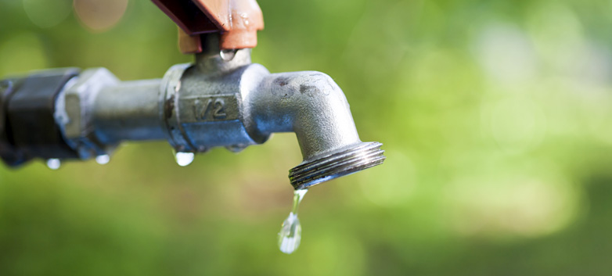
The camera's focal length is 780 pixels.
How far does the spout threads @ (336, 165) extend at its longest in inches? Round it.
1
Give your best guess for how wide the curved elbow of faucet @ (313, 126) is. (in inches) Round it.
1
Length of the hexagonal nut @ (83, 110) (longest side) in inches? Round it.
1
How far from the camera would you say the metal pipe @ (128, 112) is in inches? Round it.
9
